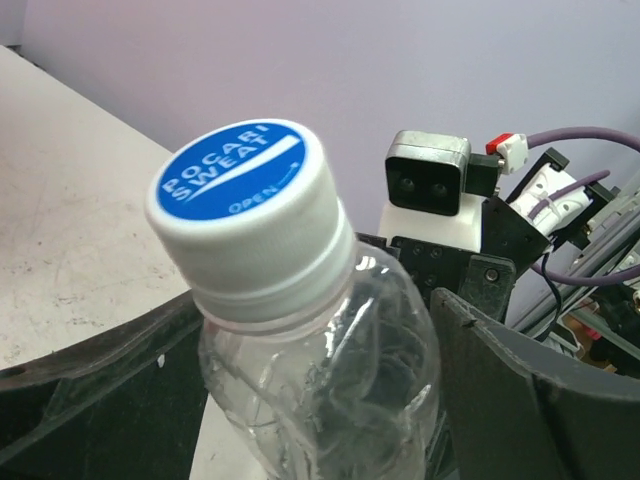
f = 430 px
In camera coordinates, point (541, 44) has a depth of 595 mm.
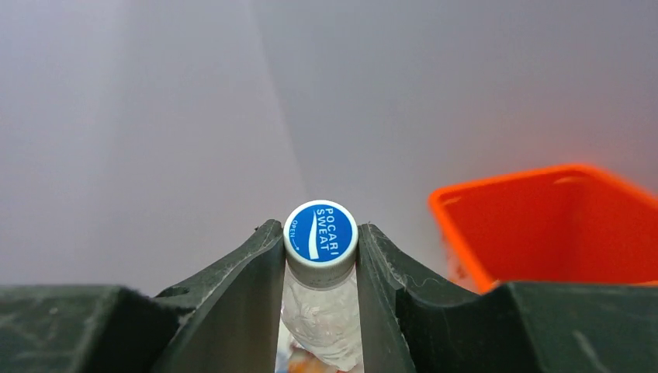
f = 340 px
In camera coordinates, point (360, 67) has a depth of 780 mm.
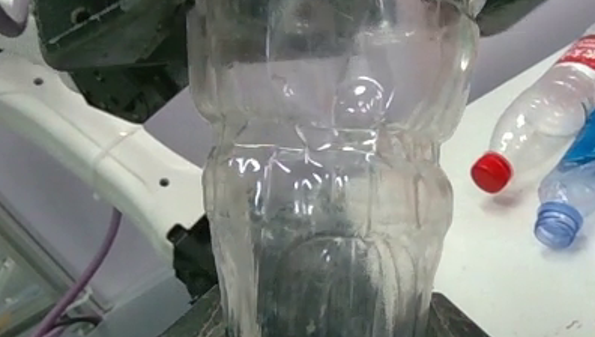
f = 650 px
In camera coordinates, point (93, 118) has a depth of 486 mm.
